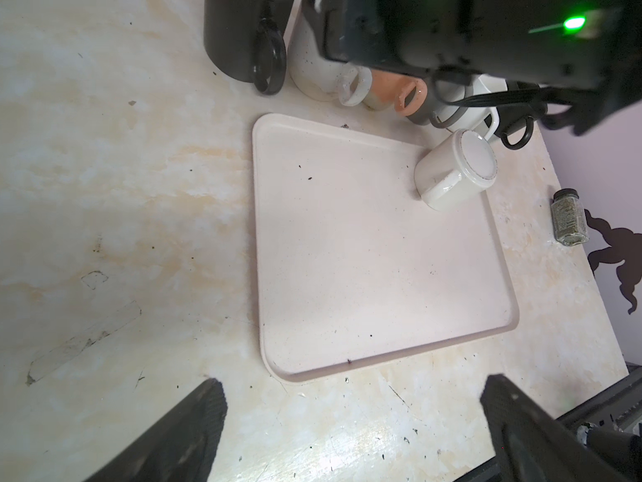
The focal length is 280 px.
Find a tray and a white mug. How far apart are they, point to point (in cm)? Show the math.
Tray: at (338, 258), depth ≈ 31.5 cm
White mug: at (456, 172), depth ≈ 35.0 cm
Difference in the image plane ≈ 17.6 cm
Depth difference = 35.0 - 31.5 = 3.5 cm
Distance = sqrt(difference in the image plane^2 + depth difference^2) = sqrt(17.6^2 + 3.5^2) = 17.9 cm
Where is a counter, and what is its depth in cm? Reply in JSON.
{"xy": [79, 172], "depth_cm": 22.7}
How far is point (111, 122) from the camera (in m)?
0.25
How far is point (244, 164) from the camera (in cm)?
29.7
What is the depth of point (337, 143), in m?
0.36
